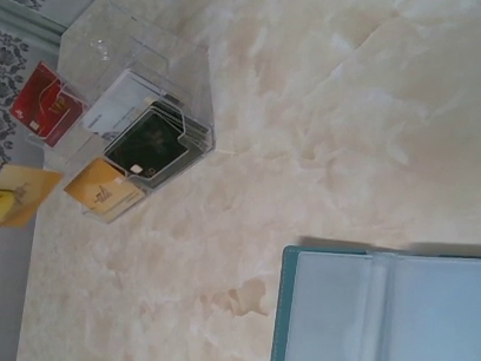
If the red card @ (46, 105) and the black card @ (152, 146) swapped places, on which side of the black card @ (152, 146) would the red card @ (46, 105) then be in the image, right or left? Right.
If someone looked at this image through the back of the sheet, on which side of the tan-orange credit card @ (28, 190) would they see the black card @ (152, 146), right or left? Left.
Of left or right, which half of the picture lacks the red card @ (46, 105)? Right.
